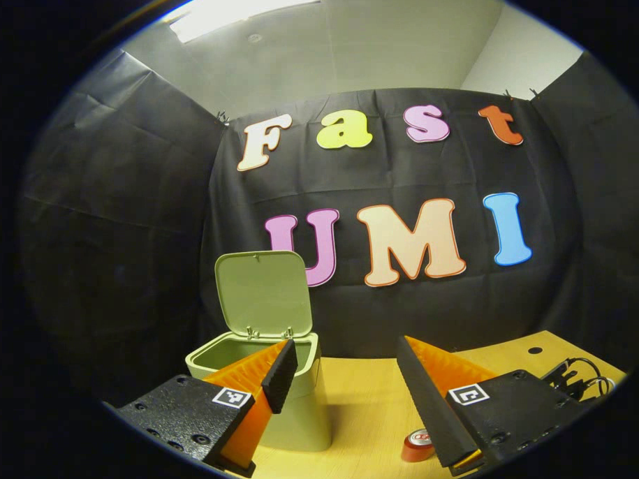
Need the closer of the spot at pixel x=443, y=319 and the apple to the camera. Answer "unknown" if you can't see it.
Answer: unknown
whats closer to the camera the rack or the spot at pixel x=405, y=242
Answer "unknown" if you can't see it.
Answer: unknown
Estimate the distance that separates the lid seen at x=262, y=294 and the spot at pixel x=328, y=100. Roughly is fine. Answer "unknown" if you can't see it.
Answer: 96 cm
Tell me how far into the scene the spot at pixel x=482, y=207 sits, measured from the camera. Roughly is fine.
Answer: 60 cm
